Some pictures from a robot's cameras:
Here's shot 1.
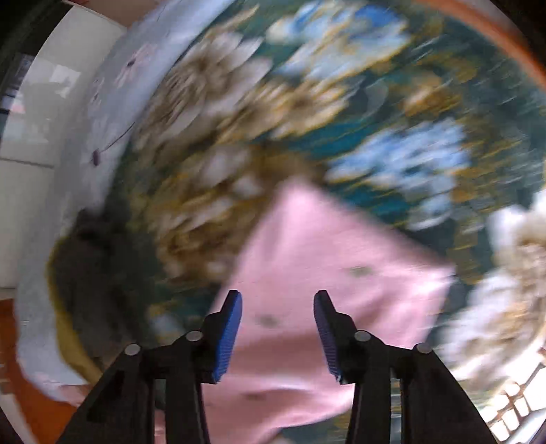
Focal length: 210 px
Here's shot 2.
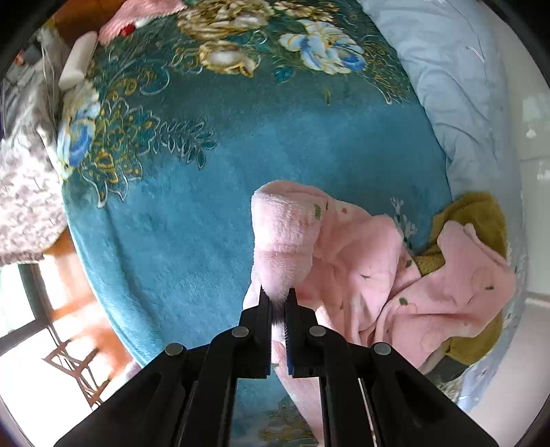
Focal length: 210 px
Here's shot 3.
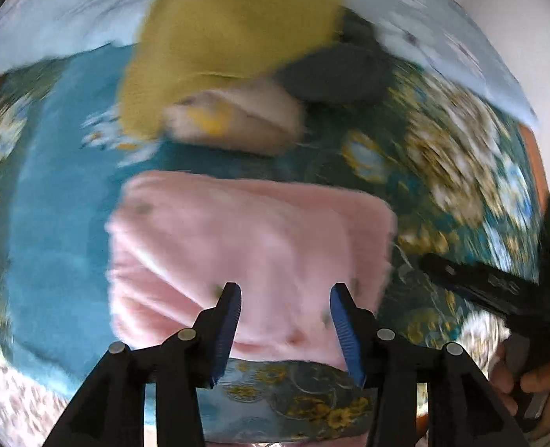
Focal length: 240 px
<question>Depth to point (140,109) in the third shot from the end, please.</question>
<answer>around 316 mm</answer>
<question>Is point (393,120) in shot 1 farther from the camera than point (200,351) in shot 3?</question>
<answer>yes</answer>
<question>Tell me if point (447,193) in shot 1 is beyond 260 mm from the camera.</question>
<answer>no</answer>
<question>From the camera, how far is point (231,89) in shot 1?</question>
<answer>around 251 mm</answer>
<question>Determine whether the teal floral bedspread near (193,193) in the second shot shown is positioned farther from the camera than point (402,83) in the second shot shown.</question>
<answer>no</answer>
